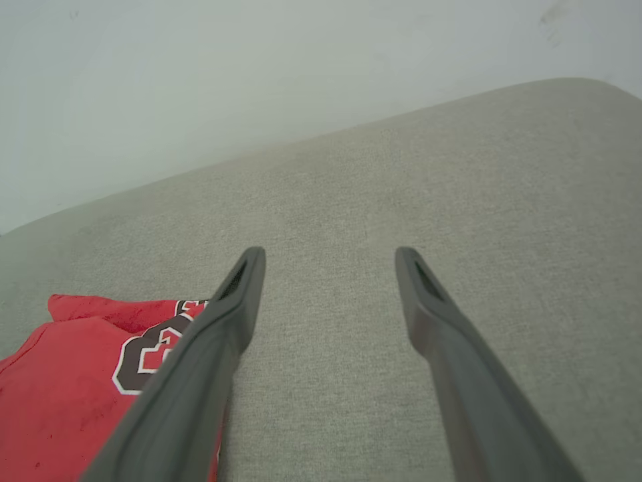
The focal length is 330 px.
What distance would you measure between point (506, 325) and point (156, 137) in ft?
2.32

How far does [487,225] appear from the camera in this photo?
10.43 inches

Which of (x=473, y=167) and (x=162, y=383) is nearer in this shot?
(x=162, y=383)

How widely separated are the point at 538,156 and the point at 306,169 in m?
0.25

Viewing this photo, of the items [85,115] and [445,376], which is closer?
[445,376]

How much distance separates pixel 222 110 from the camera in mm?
629

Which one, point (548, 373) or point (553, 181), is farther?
point (553, 181)

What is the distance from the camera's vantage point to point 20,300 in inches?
15.78

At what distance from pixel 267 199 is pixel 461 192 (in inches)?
8.21

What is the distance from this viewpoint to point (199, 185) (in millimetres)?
470

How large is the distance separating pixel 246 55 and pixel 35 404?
1.825ft

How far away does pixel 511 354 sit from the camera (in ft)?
0.66

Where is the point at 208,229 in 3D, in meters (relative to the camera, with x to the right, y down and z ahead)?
(-0.129, -0.013, 0.374)

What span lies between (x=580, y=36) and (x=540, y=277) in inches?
21.47

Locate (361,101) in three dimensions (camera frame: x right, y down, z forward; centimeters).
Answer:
(7.6, -26.3, 60.8)

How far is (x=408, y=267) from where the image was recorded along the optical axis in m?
0.09

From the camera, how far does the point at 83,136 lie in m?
0.68

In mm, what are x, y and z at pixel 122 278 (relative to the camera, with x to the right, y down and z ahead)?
(-220, 41, 361)

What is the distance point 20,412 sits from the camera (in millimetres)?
228

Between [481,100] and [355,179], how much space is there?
219 millimetres

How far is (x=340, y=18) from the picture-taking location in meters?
0.52

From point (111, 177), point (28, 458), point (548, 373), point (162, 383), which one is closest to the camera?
point (162, 383)

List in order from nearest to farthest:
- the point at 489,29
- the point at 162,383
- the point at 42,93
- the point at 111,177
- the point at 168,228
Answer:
the point at 162,383
the point at 168,228
the point at 489,29
the point at 42,93
the point at 111,177
